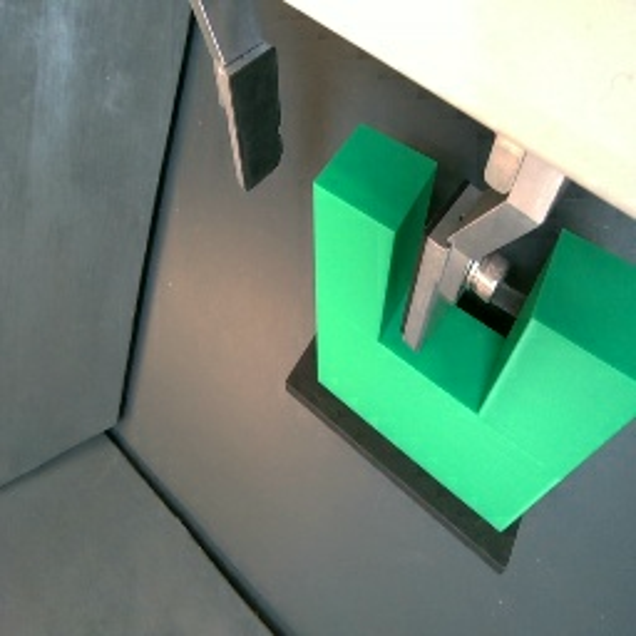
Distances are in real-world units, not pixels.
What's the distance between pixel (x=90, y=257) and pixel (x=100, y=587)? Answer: About 18.8 centimetres
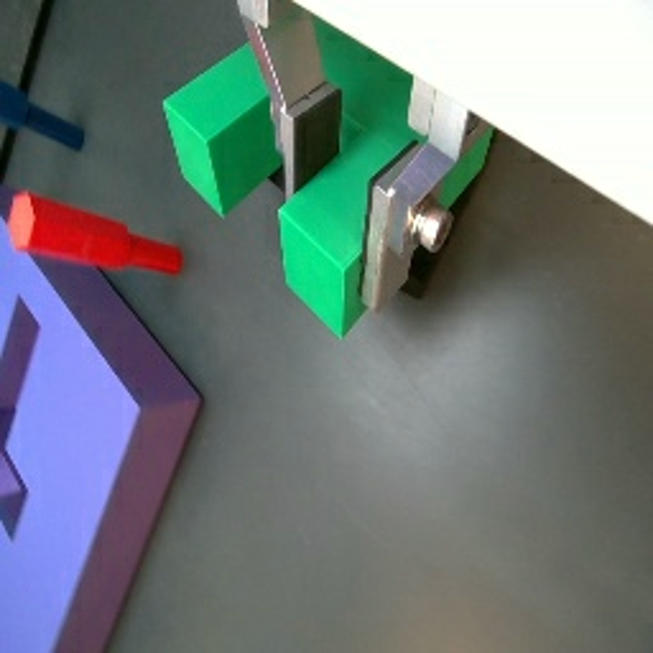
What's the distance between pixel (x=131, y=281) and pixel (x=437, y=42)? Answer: About 28.4 centimetres
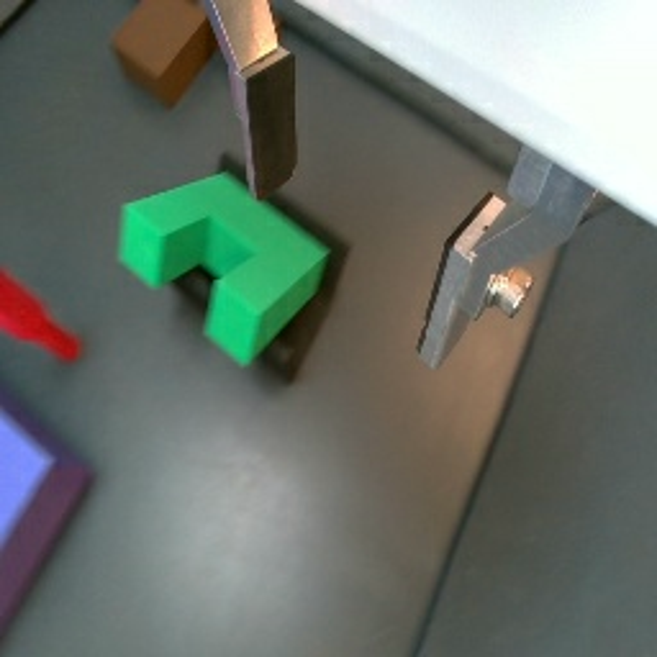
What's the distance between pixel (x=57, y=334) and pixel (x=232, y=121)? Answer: About 20.3 centimetres
